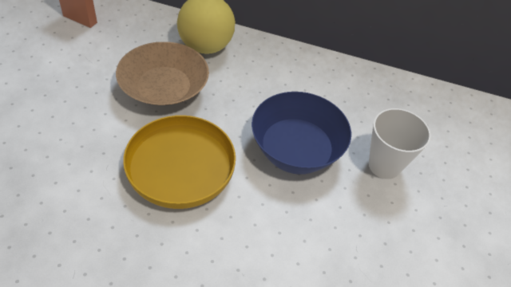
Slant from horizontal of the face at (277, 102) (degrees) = 67
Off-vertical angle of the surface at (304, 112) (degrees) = 28
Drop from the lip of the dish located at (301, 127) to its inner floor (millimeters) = 28
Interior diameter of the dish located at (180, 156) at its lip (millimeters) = 102
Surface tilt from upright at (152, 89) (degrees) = 90
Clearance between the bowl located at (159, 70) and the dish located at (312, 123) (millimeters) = 64
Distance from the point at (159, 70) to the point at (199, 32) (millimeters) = 62
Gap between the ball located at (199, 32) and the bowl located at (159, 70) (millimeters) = 4
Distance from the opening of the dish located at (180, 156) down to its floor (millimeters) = 15
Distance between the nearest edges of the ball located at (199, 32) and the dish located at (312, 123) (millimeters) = 98
